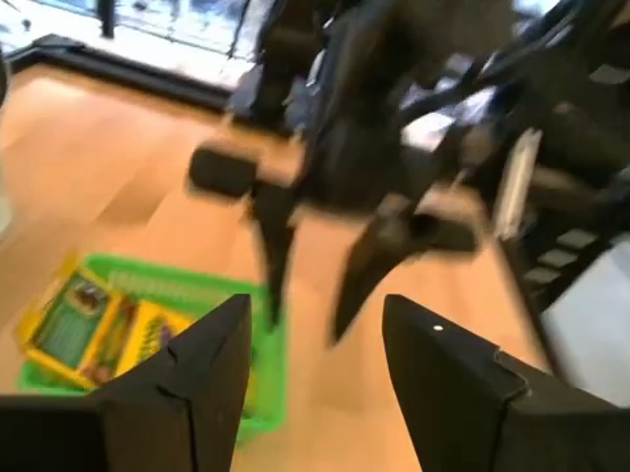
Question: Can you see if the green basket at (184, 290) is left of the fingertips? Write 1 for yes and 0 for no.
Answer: 1

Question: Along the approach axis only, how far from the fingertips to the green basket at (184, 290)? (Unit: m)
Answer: roughly 0.192 m

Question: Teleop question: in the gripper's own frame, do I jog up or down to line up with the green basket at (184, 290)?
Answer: down

